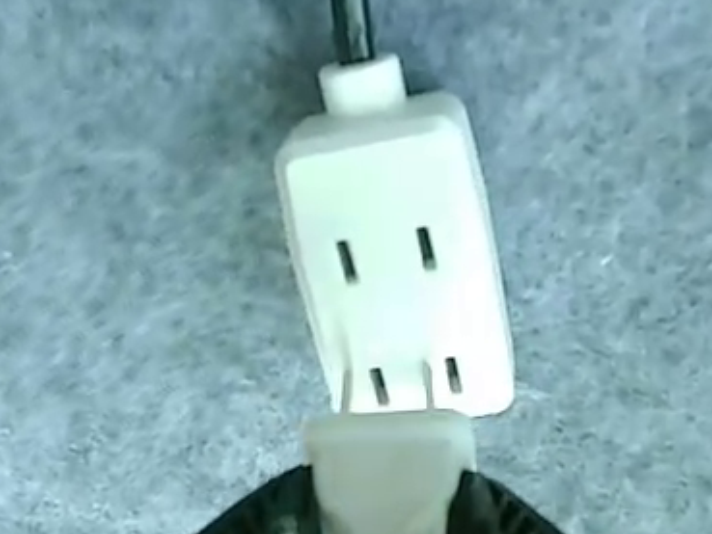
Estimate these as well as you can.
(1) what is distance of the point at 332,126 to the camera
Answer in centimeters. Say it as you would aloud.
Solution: Thirteen centimetres
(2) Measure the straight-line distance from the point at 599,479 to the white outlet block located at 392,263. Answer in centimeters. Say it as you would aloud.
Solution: Six centimetres
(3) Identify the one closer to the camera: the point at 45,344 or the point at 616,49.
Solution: The point at 616,49
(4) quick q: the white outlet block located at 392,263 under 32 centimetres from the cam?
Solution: Yes
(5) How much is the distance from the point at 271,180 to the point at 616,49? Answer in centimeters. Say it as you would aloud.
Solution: Six centimetres
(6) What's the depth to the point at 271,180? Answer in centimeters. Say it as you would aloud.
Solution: Fifteen centimetres
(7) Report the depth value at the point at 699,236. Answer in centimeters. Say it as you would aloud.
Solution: Fourteen centimetres
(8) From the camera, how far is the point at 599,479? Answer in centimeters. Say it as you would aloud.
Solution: Sixteen centimetres
